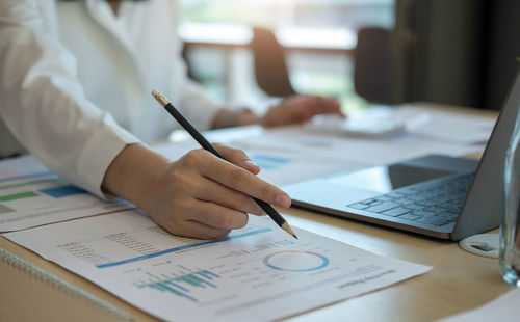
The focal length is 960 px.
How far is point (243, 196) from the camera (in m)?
0.833
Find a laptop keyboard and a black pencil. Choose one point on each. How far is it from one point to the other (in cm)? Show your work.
Laptop keyboard: at (422, 202), depth ~ 93.2 cm
Black pencil: at (216, 153), depth ~ 86.5 cm
Offset across the image ~ 20.3 cm
Depth offset = 93.2 - 86.5 = 6.7 cm
Total distance = sqrt(offset across the image**2 + depth offset**2) = sqrt(20.3**2 + 6.7**2) = 21.4 cm
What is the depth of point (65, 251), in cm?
81.4
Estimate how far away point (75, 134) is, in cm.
101.0
